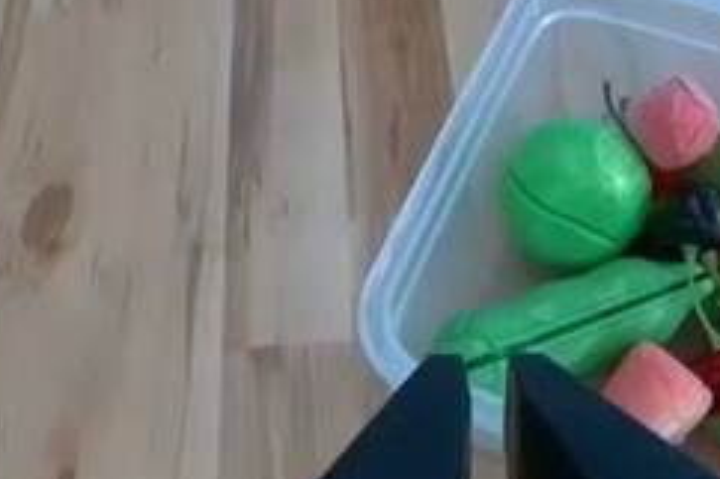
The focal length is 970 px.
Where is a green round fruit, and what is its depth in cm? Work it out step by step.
Location: (578, 171)
Edge pixels: (577, 120), (577, 269)
Apparent size = 269 - 120 = 149 px
Real size ≈ 5.4 cm
Depth = focal length × real size / apparent size = 970 × 5.4 / 149 = 35.2 cm
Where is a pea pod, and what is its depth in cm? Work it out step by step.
Location: (584, 316)
Edge pixels: (558, 279), (590, 372)
Apparent size = √((590 - 558)² + (372 - 279)²) = 98 px
Real size ≈ 3.3 cm
Depth = focal length × real size / apparent size = 970 × 3.3 / 98 = 32.7 cm
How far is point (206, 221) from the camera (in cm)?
38.9
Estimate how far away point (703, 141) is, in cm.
33.9
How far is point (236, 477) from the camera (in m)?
0.325
